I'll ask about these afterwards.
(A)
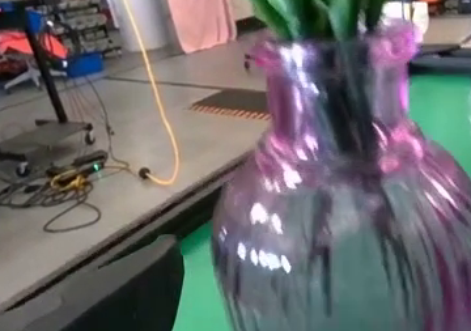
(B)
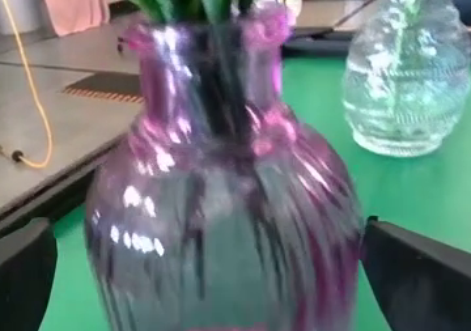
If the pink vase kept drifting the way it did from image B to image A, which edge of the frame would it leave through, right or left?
right
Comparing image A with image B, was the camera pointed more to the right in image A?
no
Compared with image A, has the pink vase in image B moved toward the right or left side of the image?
left
